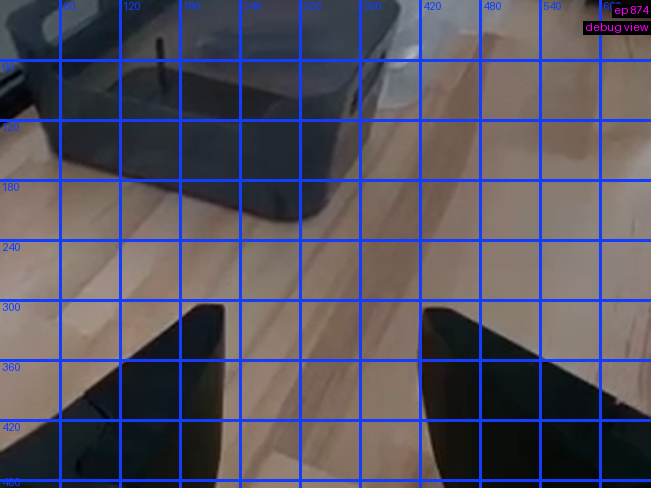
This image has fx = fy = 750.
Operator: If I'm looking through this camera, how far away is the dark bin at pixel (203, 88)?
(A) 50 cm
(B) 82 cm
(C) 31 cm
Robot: A
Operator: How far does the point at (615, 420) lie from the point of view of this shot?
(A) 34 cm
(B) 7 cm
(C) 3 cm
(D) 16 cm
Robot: B
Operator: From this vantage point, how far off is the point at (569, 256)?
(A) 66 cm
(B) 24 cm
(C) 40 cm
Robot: C
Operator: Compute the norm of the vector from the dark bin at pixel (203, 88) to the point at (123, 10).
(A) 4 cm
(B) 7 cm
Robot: B
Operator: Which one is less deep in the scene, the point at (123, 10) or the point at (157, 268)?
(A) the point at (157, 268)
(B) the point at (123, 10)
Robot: A
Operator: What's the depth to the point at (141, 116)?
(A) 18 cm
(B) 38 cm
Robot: B
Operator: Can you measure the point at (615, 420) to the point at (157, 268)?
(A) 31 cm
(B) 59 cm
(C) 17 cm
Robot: A
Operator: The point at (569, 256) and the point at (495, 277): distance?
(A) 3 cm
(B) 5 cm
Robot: B
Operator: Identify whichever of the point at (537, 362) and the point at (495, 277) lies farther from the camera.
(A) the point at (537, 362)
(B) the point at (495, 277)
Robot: B
